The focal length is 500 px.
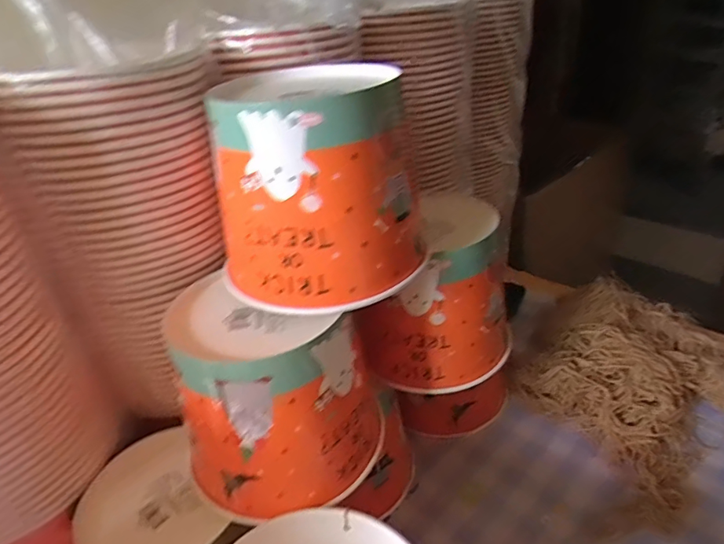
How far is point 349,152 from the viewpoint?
29.9 centimetres

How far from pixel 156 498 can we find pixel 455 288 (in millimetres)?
292

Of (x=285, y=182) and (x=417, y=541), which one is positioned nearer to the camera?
(x=285, y=182)

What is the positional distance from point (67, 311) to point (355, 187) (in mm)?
264

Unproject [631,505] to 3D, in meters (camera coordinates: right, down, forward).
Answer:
(0.261, 0.226, 0.482)

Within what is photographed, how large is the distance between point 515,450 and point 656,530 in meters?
0.145

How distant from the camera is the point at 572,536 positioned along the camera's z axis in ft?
1.534

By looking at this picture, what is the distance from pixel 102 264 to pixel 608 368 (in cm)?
53.0

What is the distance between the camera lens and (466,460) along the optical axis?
0.544 meters

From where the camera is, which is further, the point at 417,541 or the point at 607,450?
the point at 607,450

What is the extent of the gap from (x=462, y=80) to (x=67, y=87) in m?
0.369

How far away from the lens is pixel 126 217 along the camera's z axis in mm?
359

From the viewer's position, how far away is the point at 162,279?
39.2cm

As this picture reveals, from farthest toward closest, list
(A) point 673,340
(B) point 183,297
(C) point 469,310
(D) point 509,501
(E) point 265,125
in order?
(A) point 673,340 > (D) point 509,501 > (C) point 469,310 > (B) point 183,297 > (E) point 265,125

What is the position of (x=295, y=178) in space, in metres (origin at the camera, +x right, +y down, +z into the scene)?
(-0.040, -0.056, 0.299)

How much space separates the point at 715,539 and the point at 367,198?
0.453 m

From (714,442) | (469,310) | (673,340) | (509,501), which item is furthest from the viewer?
(673,340)

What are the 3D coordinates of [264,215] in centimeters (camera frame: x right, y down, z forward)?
(-6.2, -3.6, 31.6)

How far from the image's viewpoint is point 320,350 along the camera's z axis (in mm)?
319

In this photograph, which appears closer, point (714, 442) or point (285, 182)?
point (285, 182)

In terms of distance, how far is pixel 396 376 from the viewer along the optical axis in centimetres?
45.3

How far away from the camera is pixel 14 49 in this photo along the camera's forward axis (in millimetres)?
344

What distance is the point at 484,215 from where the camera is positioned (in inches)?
17.70
